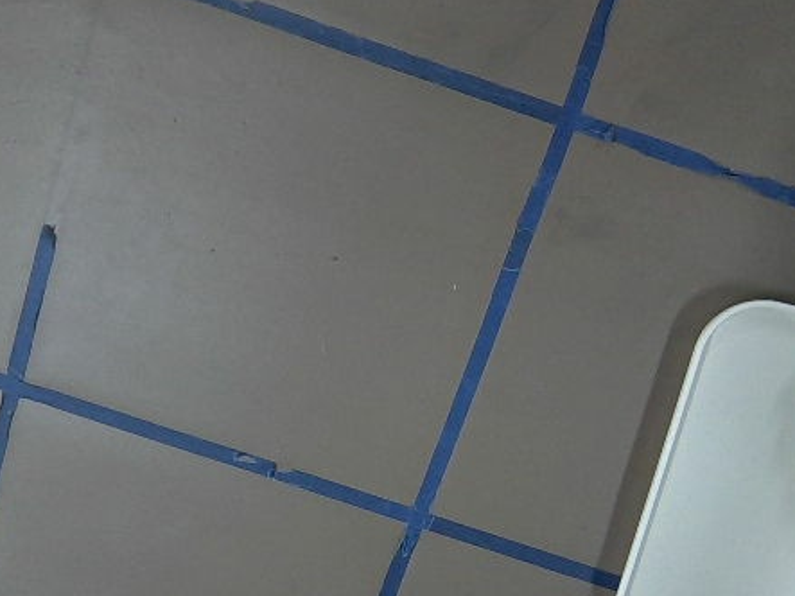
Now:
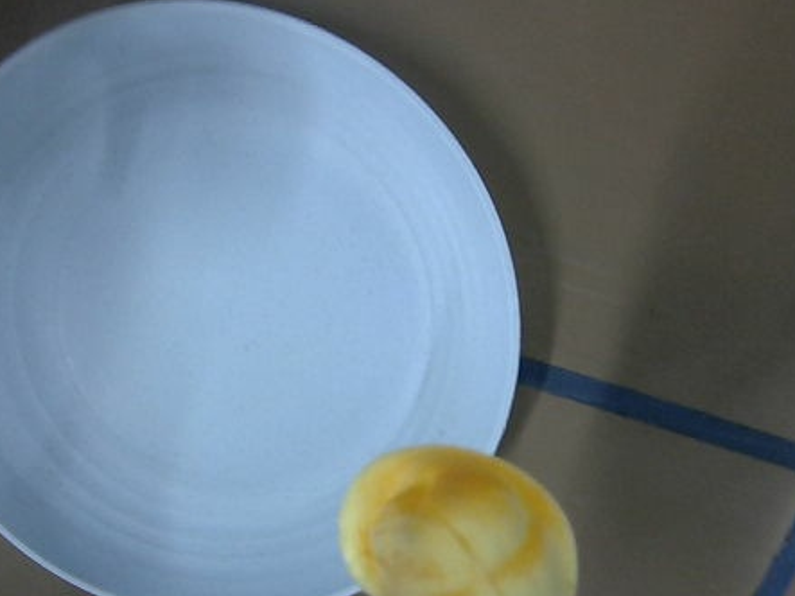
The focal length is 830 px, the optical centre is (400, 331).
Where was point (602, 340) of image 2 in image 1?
[409, 23]
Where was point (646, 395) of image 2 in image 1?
[440, 64]
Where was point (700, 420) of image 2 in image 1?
[477, 83]
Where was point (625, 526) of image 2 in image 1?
[429, 163]
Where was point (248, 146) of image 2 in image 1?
out of view
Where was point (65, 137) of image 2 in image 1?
out of view
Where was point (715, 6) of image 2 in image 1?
out of view
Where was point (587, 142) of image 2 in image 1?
out of view
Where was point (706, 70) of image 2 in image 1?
out of view
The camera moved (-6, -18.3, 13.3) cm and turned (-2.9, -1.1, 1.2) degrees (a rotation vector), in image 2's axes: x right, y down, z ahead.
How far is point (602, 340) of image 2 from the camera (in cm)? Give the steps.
In image 1: (409, 23)
Lens distortion: small
Without the rotation = (409, 23) rotated by (2.9, 1.1, -1.2) degrees = (418, -26)
Shift in y = -26 - 340 = -366 px
Pixels from centre = -26 - 331 = -357 px
Depth = (focal length * move down - pixels from centre * move ahead) / shift = (830 * (-18.3) - (-357) * 13.3) / (-366) = (-15189 - (-4748.1)) / (-366) = -10440.9 / (-366) = 28.5 cm
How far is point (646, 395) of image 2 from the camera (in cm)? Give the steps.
In image 1: (440, 64)
Lens distortion: small
Without the rotation = (440, 64) rotated by (2.9, 1.1, -1.2) degrees = (451, 16)
Shift in y = 16 - 395 = -379 px
Pixels from centre = 16 - 331 = -315 px
Depth = (focal length * move down - pixels from centre * move ahead) / shift = (830 * (-18.3) - (-315) * 13.3) / (-379) = (-15189 - (-4189.5)) / (-379) = -10999.5 / (-379) = 29.0 cm
